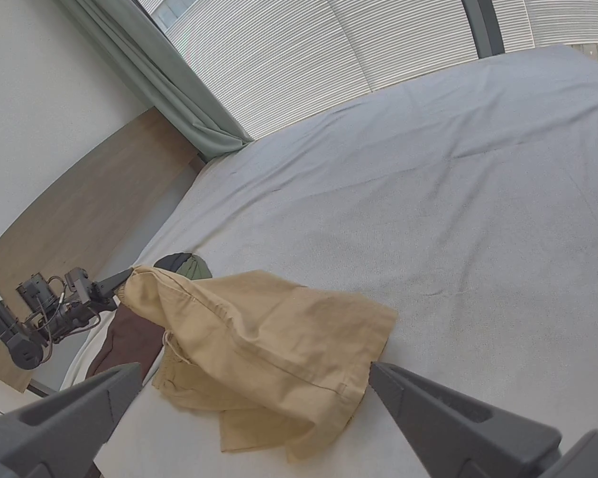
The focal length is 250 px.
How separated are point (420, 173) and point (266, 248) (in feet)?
1.210

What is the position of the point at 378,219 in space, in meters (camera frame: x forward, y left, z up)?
(0.458, -0.149, 0.036)

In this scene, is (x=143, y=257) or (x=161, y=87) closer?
(x=143, y=257)

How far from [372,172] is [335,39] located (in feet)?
2.705

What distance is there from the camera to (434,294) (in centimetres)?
31.3

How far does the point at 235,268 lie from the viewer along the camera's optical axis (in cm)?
55.5

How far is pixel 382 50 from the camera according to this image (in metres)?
0.940

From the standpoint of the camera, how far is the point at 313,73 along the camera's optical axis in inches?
41.87

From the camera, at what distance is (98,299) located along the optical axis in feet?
1.029

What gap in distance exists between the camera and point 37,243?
594mm

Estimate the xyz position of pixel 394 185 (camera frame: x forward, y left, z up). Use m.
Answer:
(0.501, -0.200, 0.109)

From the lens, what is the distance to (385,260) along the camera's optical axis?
39.0 centimetres

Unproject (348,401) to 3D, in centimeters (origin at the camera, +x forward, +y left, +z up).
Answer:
(22.5, -5.6, -16.4)

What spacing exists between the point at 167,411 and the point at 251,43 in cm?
141.2

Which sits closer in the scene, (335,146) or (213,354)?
(213,354)

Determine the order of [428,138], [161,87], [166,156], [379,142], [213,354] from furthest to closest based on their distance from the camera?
[166,156] > [161,87] > [379,142] > [428,138] > [213,354]

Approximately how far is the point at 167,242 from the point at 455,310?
0.897 m

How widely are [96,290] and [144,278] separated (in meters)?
0.093

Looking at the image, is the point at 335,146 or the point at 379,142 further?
the point at 335,146

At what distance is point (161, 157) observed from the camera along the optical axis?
115.2 cm

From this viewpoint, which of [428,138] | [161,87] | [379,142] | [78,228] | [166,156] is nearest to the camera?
[428,138]

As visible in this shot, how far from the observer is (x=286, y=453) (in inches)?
9.56

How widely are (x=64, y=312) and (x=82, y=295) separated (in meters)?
0.056
